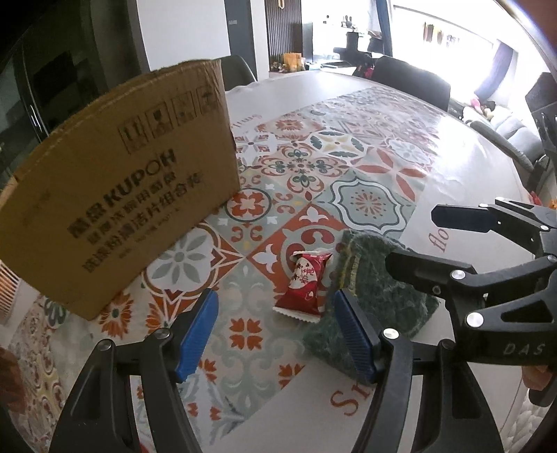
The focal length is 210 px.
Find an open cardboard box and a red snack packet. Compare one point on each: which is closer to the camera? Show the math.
Open cardboard box: pixel (115, 195), depth ~ 12.2 cm
Red snack packet: pixel (306, 286), depth ~ 15.4 cm
Depths: 12.2 < 15.4
Closer to the camera: open cardboard box
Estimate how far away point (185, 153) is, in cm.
15.4
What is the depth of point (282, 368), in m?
0.135
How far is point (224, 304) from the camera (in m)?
0.166
